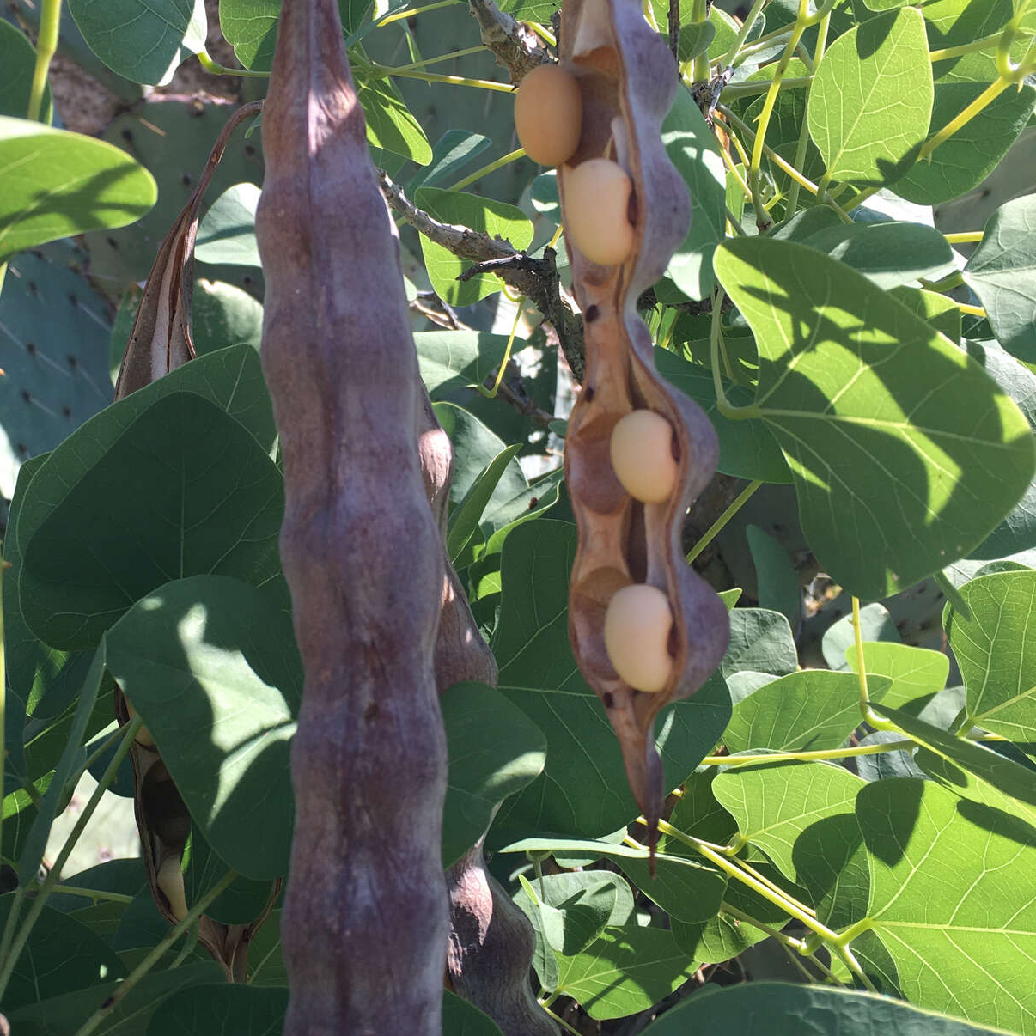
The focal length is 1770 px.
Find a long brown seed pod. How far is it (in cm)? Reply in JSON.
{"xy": [607, 297], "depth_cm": 23.7}
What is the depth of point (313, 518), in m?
0.220
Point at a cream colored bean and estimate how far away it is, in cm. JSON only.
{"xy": [599, 211], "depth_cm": 22.9}
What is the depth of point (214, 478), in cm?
27.0
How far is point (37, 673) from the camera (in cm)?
31.1
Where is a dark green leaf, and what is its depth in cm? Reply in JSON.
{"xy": [216, 708], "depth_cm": 24.4}
